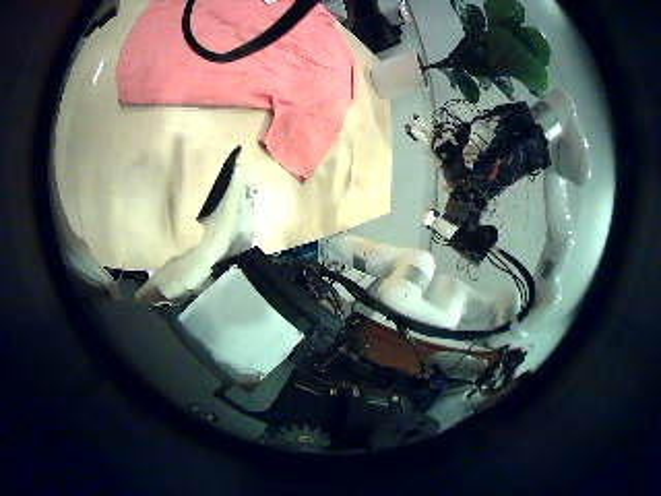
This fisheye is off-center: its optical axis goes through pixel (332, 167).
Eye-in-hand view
### What's the range from the camera to the garment located at column 238, row 63 in centimetres? A rough figure will do.
25

### Please tell me the depth of the surface at column 391, row 226 as seen from the camera. [centimetres] A rough figure will do.
115

### Which is the more distant of the surface at column 244, row 87 and the surface at column 296, row 38?
surface at column 296, row 38

### Which is nearer to us in this shot, the surface at column 308, row 48 or the surface at column 195, row 207?
surface at column 195, row 207

### How far away does the surface at column 418, row 213 sit from the point where this was shot in centimetres? A rough figure will do.
102

### Say the depth of the surface at column 275, row 164. [centimetres] A rough figure will do.
32

### How far are the surface at column 391, row 226 and the garment located at column 238, row 63 from each other in centimetres? A rough figure will do.
130

